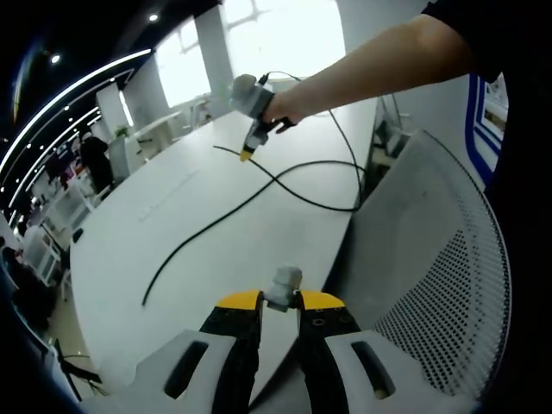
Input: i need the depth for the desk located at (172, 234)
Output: about 16.4 in
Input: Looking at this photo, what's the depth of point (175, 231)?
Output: about 16.6 in
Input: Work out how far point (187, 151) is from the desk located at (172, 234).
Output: about 24.2 in
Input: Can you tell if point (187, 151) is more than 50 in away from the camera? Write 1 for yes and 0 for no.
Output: 0
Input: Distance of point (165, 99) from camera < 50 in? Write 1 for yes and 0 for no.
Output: 0
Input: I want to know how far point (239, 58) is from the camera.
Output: about 79.4 in
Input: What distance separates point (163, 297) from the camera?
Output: about 11.3 in
